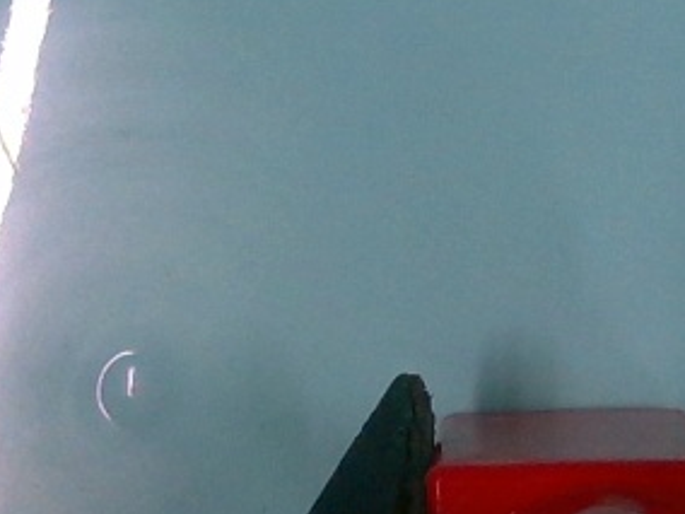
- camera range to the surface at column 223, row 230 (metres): 0.127
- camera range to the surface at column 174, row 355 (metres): 0.127
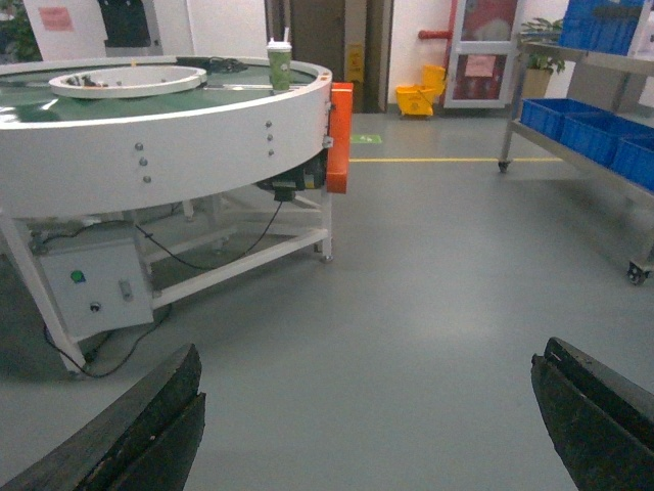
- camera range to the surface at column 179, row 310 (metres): 1.738
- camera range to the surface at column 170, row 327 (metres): 1.639
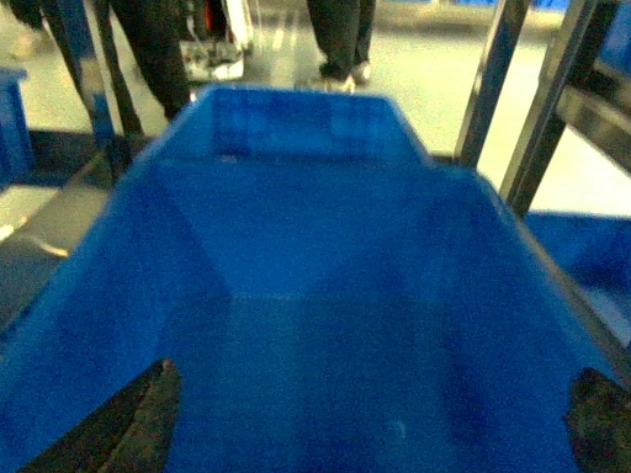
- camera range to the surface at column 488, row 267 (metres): 0.427
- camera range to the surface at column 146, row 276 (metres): 0.437
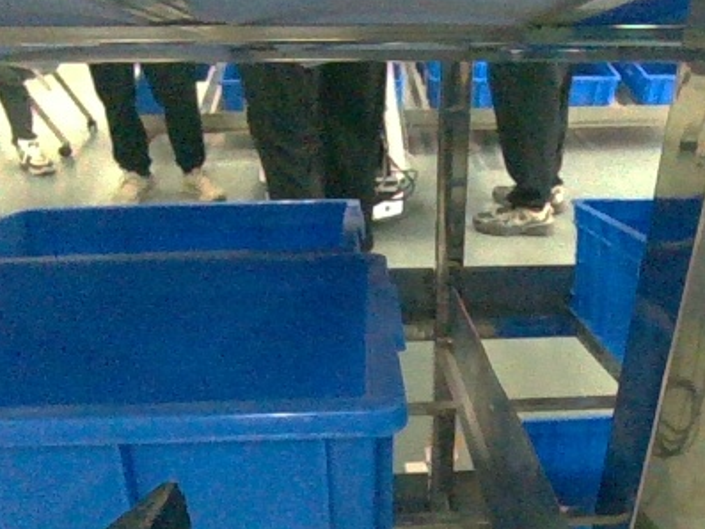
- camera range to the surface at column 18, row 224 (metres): 1.017
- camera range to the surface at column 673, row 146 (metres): 0.232
